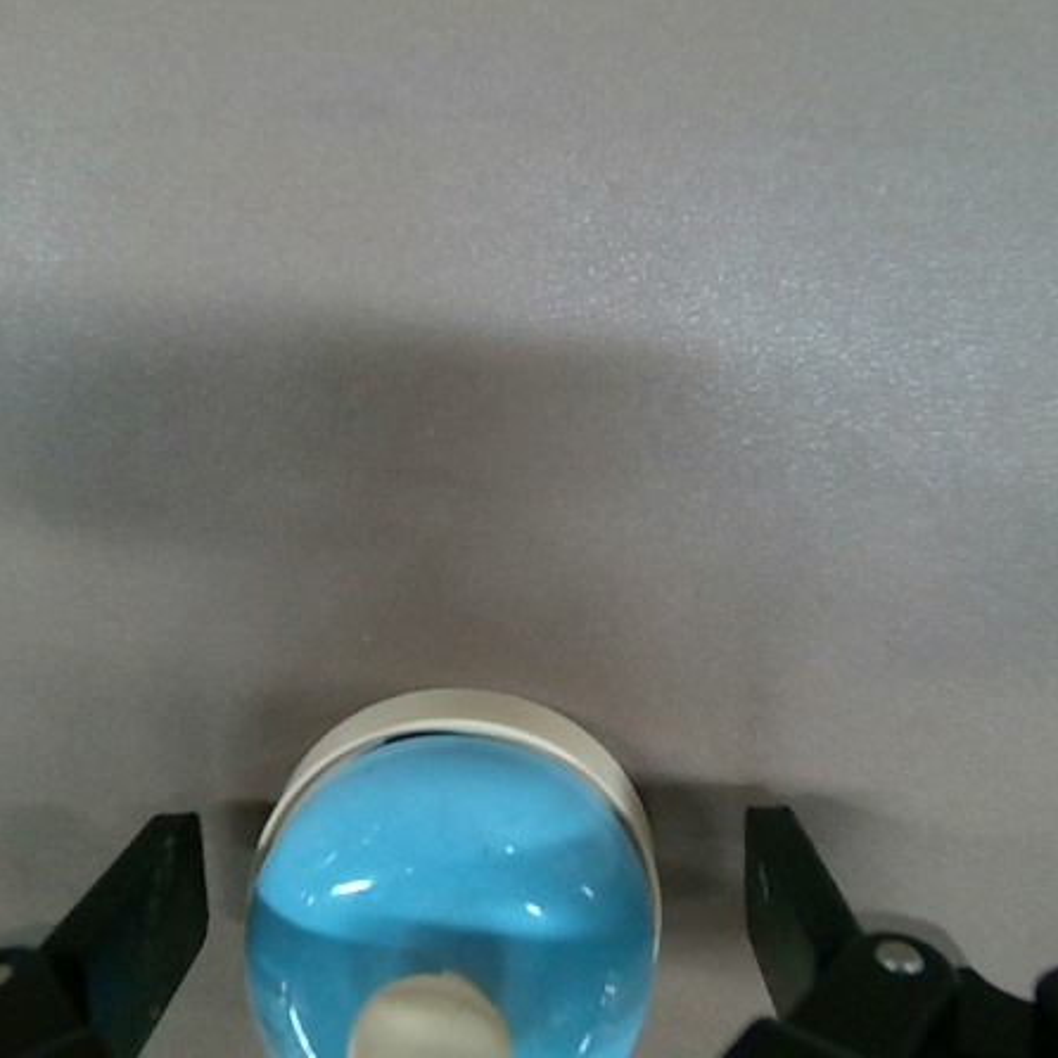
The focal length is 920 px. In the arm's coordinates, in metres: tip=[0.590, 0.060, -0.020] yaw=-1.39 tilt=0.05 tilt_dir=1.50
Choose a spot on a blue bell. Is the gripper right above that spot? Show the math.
Blue bell: at (454, 904)
Going straight down, the gripper lands at: (473, 826)
Offset right in the picture ≈ 0.002 m
Offset up in the picture ≈ 0.011 m, after correcting for the viewing angle (in raw pixels, the point is below the landing spot)
Picture right, in the arm's axes = (cos(yaw), sin(yaw)) = (cos(-1.39), sin(-1.39)) = (0.180, -0.984)
Picture up, in the arm's axes = (-sin(yaw), cos(yaw)) = (0.984, 0.180)
Move = offset right × picture right + offset up × picture up = 0.002 × (0.180, -0.984) + 0.011 × (0.984, 0.180) = (0.011, 0.000) m
Target = tip + move = (0.590, 0.060) + (0.011, 0.000) = (0.601, 0.060) m
Distance to move = √(0.011² + 0.000²) = 0.011 m
Lined up (within 0.02 m)? 0.011 < 0.02, so yes
